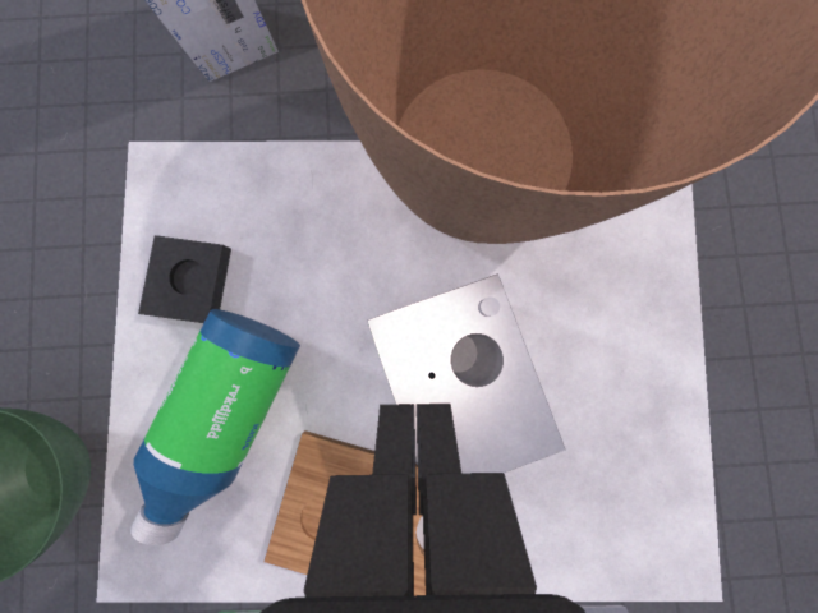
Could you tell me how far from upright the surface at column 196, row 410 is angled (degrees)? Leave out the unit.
86
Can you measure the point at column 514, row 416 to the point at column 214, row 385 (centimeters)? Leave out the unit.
18.3
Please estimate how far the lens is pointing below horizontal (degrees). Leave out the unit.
85
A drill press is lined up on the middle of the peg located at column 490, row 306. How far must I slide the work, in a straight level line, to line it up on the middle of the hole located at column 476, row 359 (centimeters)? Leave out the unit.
3.2
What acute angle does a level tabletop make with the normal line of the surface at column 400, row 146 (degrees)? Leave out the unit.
2
